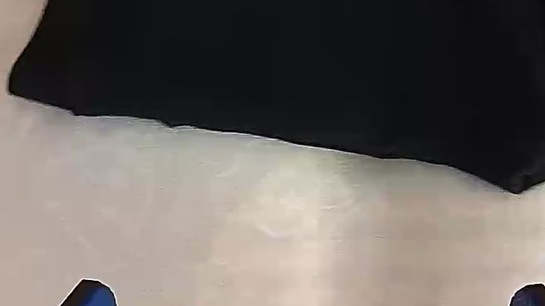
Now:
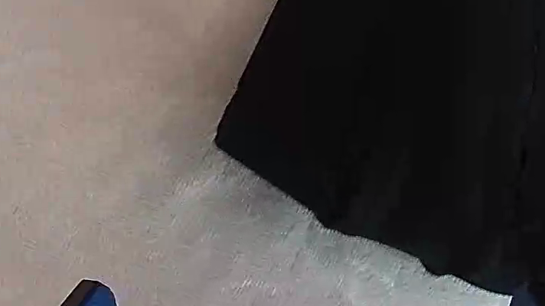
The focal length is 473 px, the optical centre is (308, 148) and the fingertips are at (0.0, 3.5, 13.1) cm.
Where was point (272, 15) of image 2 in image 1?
[38, 21]
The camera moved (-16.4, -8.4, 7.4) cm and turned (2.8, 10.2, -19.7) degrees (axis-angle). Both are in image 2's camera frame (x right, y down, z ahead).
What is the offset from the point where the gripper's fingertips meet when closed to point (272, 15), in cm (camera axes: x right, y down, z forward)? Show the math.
In image 1: (38, 21)
Lens distortion: too large to triangulate
Depth by eye ≈ 16.1 cm
Right of the camera ≈ -1.3 cm
Down from the camera ≈ -4.7 cm
Offset = (right, down, depth) − fingertips = (-1.3, -4.7, 16.1) − (0.0, 3.5, 13.1) = (-1.3, -8.2, 3.0) cm
Would closing now pinch that exact spot? no
